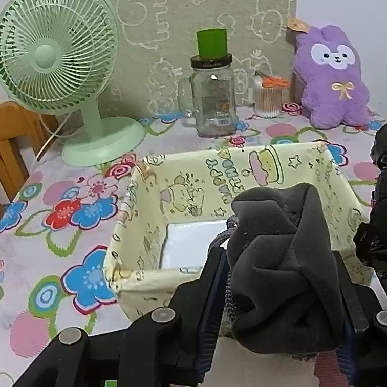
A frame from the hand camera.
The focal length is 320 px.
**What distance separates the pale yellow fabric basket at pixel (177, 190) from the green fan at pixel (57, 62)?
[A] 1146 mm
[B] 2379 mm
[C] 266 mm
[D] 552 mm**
C

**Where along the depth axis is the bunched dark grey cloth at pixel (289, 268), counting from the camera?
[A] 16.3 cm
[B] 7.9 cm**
B

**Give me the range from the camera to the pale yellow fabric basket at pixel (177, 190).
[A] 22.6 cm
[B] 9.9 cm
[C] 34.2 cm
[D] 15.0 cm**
C

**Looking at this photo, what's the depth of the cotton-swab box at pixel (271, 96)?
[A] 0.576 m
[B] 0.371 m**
A

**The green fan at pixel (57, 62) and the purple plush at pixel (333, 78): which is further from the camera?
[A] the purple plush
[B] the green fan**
A

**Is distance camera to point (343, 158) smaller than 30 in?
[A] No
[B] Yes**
B

